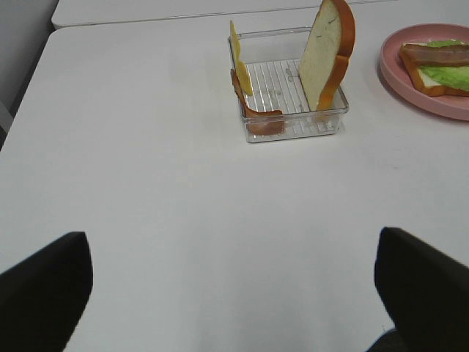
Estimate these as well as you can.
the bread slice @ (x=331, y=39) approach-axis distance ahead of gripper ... 0.361 m
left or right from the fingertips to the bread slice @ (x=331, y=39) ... Right
